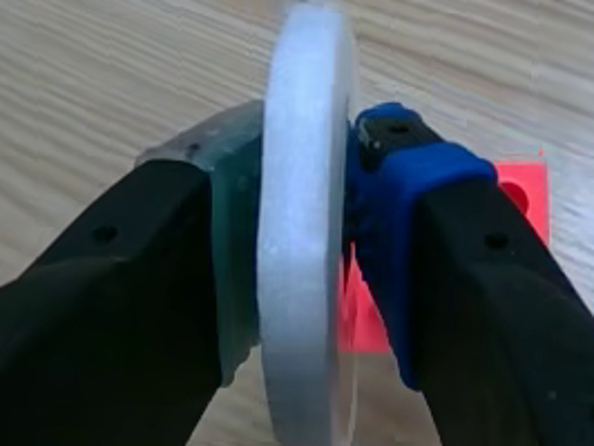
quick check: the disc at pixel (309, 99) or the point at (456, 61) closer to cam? disc at pixel (309, 99)
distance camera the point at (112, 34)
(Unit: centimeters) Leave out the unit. 24.2
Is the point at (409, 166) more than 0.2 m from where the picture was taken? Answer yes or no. No
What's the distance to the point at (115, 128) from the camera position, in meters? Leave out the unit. 0.234
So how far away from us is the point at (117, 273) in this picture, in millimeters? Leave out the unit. 86
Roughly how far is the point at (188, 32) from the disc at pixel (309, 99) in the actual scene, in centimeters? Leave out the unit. 15.1
